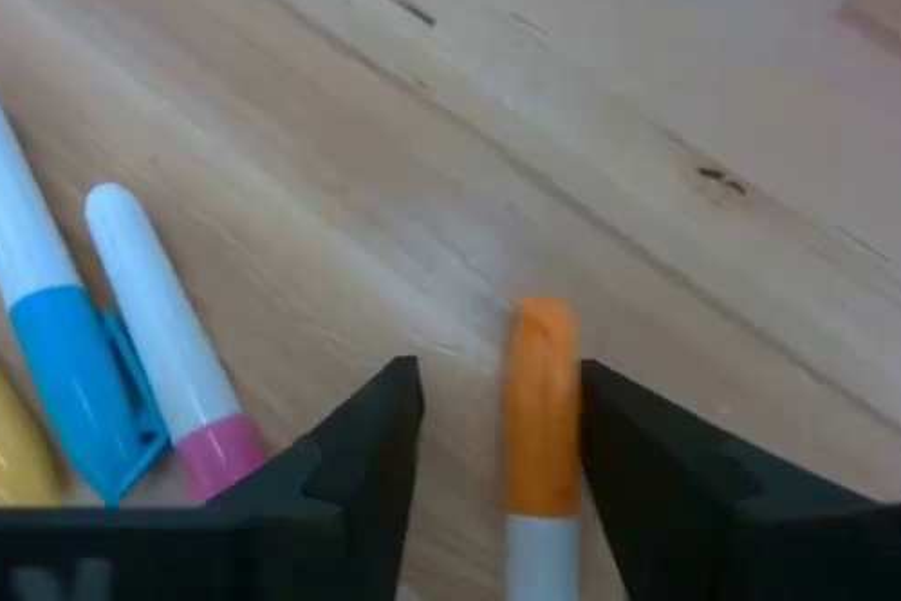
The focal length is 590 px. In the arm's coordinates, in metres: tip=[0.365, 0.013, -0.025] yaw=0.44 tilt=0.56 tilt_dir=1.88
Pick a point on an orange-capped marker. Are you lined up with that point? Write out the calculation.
Orange-capped marker: at (540, 425)
Where the gripper would land: (496, 379)
Error right in the picture ≈ 0.004 m
Error up in the picture ≈ -0.008 m
Picture right, in the arm's axes = (cos(yaw), sin(yaw)) = (cos(0.44), sin(0.44)) = (0.905, 0.426)
Picture up, in the arm's axes = (-sin(yaw), cos(yaw)) = (-0.426, 0.905)
Move = error right × picture right + error up × picture up = 0.004 × (0.905, 0.426) + (-0.008) × (-0.426, 0.905) = (0.007, -0.006) m
New position = tip + move = (0.365, 0.013) + (0.007, -0.006) = (0.372, 0.007) m
Length of the move = √(0.007² + (-0.006)²) = 0.009 m
Lined up (within 0.02 m)? 0.009 < 0.02, so yes
